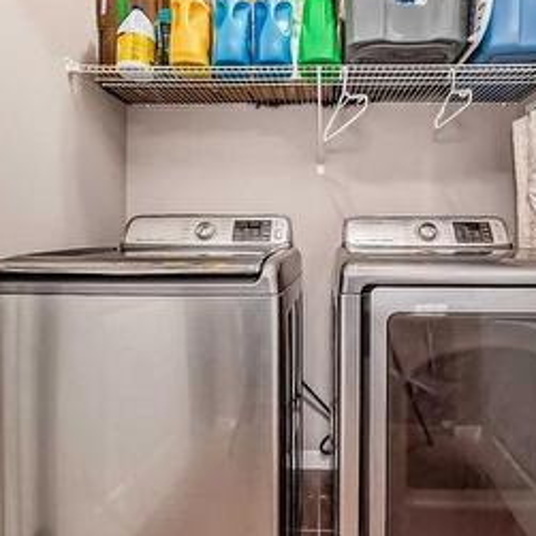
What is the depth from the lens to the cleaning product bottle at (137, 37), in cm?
163.2
